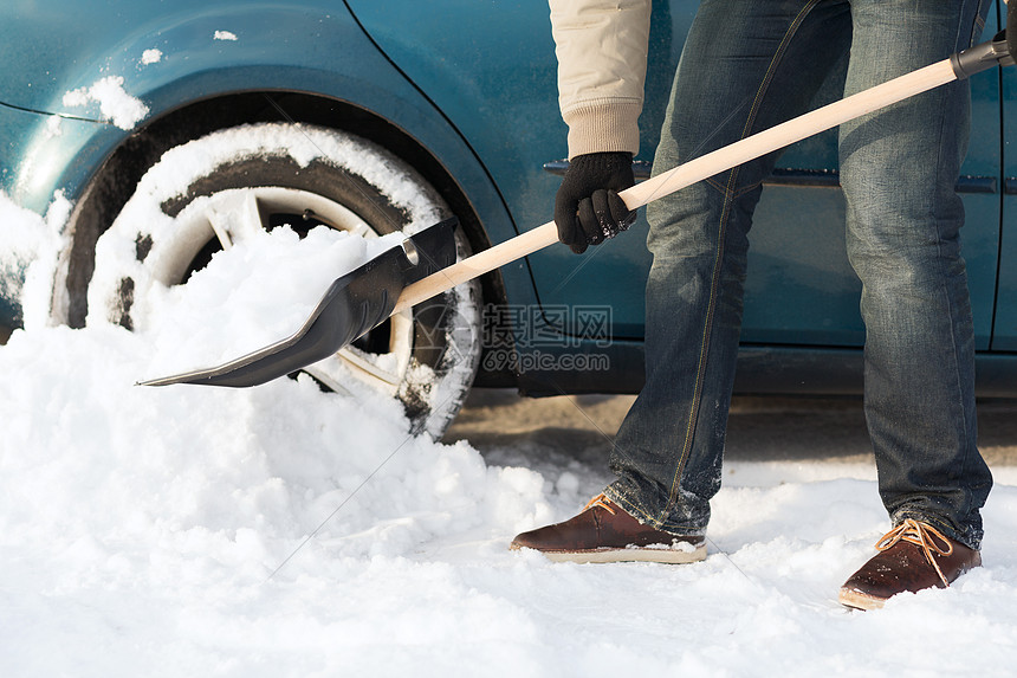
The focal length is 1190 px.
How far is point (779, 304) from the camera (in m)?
2.019
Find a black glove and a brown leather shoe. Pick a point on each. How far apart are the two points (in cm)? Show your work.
Black glove: at (594, 199), depth ~ 172.5 cm
Brown leather shoe: at (610, 540), depth ~ 182.9 cm
Gap in the image plane ~ 51.4 cm
Depth gap = 182.9 - 172.5 = 10.4 cm
Distance = sqrt(gap in the image plane**2 + depth gap**2) = sqrt(51.4**2 + 10.4**2) = 52.4 cm
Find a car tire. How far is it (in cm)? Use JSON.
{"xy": [303, 201], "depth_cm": 202.3}
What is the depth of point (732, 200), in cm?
180.5
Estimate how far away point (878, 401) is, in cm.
172.8
